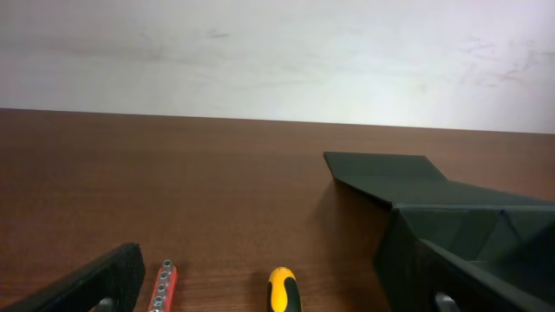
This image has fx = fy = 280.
what sideways move puts the gripper in line with the yellow-black screwdriver?
=> About 0.2 in to the right.
Tell me the sideways offset of the red bit holder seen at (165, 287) relative to the end effector.
=> Roughly 3.9 in to the left for the red bit holder.
In its own camera frame, must the tool tip rise or drop to point straight at the yellow-black screwdriver?
=> I'd say down.
How far is the red bit holder beyond where the jaws currently end, along the gripper axis?
=> Approx. 4.0 in.
How far to go forward till I'm level with the yellow-black screwdriver?
=> Close to 3.5 in.
